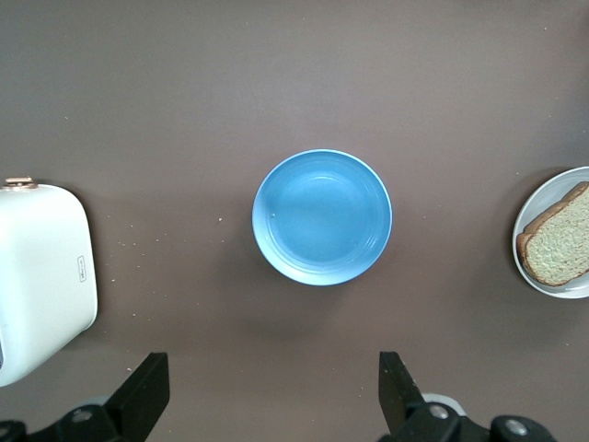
Estimate the white toaster's position minus the fingertip point, component-wise along the camera axes x right, y down, z forward, in inches. (-11.8, 0.2, 10.9)
